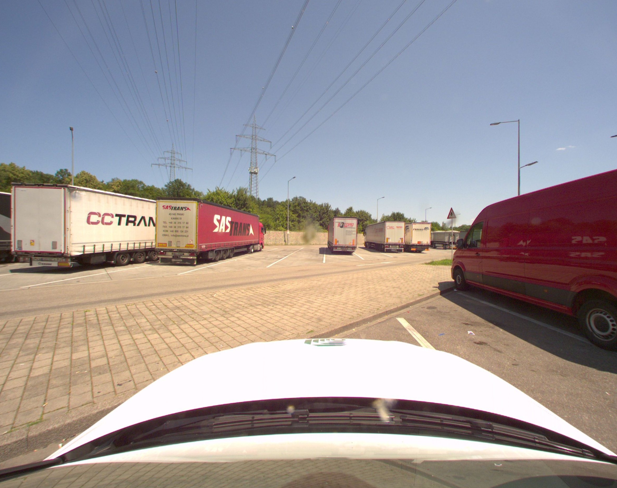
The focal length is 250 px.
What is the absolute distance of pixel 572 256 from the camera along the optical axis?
383cm

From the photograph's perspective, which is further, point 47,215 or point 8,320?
point 47,215

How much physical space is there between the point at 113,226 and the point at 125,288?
7547 millimetres

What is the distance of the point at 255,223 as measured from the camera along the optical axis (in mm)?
27337

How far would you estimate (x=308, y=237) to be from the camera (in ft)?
173

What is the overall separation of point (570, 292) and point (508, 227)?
1980 millimetres

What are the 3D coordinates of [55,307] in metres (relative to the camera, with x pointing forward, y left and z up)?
(6.18, 5.80, -1.44)

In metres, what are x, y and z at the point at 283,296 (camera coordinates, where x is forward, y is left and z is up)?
(6.64, 0.64, -1.33)

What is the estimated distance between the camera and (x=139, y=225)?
16.3 metres

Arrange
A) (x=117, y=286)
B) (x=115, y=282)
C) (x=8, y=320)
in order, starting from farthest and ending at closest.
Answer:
(x=115, y=282)
(x=117, y=286)
(x=8, y=320)

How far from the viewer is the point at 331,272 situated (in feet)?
40.6

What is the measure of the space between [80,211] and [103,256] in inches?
95.9

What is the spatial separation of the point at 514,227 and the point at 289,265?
1300 centimetres

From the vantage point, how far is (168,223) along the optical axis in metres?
15.5

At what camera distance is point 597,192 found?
3530 millimetres

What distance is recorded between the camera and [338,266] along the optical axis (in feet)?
50.6

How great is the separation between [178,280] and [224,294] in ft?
15.5

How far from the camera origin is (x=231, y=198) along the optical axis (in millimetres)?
45594

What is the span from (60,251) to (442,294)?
1582 centimetres

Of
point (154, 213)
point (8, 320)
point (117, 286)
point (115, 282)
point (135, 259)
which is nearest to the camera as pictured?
point (8, 320)

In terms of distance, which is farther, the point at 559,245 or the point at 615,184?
the point at 559,245

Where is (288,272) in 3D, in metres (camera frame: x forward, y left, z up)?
(12.66, 0.97, -1.40)

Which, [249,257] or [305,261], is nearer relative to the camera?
[305,261]
